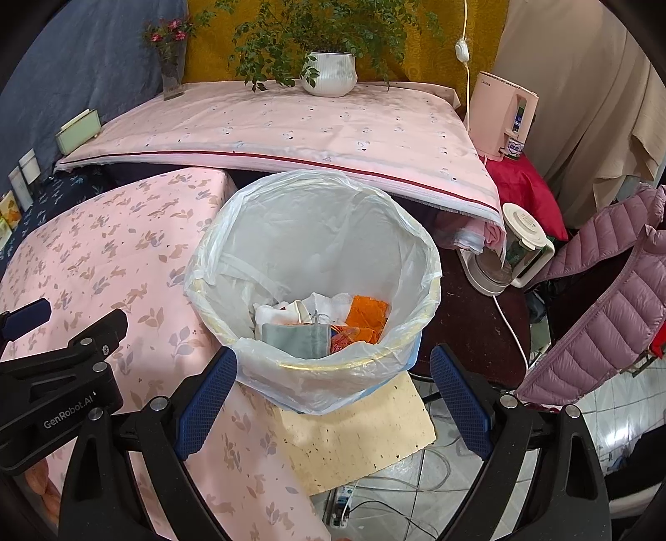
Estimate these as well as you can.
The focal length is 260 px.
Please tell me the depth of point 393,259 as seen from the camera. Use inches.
Its depth is about 13.0 in.

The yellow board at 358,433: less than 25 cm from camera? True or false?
False.

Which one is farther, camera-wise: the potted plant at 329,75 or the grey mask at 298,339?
The potted plant is the farther one.

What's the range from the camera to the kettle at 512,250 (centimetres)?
47.6 cm.

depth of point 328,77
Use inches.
20.5 in, roughly.

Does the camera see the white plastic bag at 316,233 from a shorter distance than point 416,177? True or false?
False.

